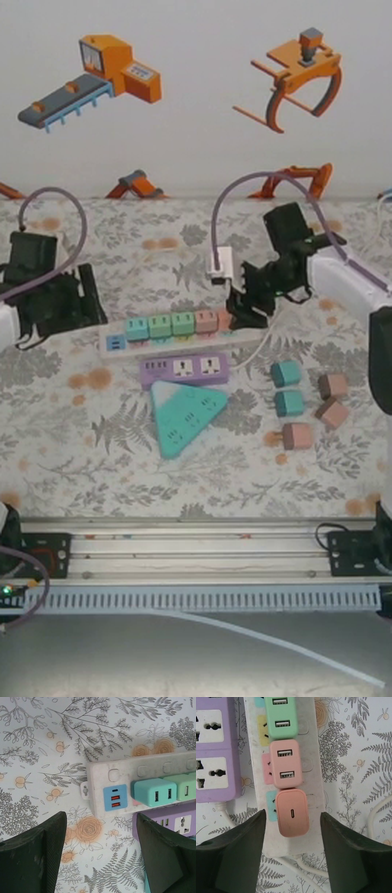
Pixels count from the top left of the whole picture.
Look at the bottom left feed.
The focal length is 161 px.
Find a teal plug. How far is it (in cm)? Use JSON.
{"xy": [150, 791], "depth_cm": 18.0}
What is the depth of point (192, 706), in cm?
25.4
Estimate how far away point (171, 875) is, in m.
0.071
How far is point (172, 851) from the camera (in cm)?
7.0
